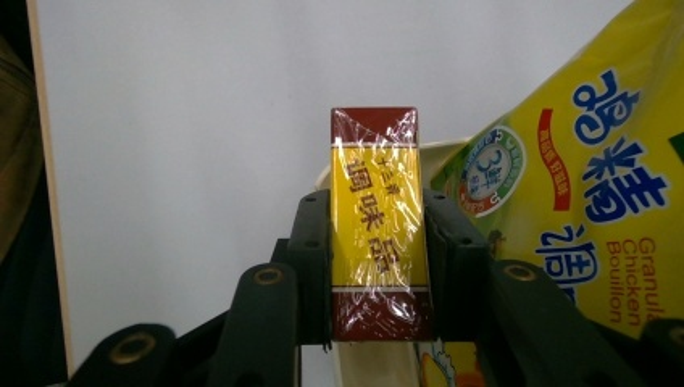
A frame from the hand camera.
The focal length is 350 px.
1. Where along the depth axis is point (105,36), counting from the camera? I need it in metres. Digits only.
0.235
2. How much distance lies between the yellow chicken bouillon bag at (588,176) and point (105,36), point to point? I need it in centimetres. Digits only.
28.6
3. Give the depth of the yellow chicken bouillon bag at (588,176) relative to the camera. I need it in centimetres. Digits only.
10.5
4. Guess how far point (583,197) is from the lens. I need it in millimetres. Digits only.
106
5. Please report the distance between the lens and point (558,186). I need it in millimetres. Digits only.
117
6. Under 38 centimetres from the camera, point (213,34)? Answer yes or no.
yes
